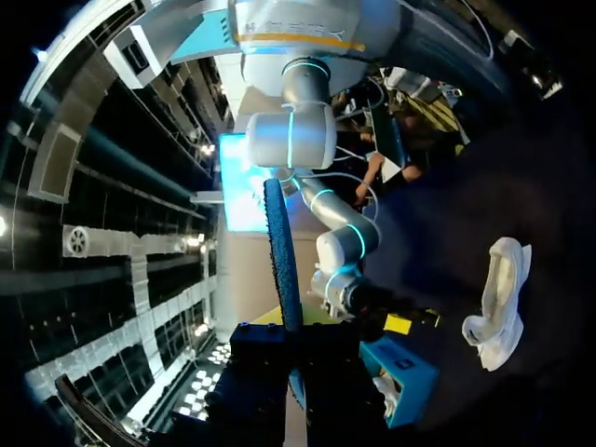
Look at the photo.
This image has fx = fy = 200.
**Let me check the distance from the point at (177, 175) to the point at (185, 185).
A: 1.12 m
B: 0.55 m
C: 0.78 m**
B

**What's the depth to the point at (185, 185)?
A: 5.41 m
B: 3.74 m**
A

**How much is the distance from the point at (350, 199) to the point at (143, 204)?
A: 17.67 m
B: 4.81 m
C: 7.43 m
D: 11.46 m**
B

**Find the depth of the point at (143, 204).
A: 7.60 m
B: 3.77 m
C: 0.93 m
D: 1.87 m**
B

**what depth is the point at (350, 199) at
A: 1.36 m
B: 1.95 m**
A

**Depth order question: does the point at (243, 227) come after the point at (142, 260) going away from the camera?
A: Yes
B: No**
B

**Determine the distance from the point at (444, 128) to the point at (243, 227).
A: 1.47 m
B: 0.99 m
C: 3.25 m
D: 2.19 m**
D

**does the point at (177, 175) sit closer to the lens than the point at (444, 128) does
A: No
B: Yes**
A

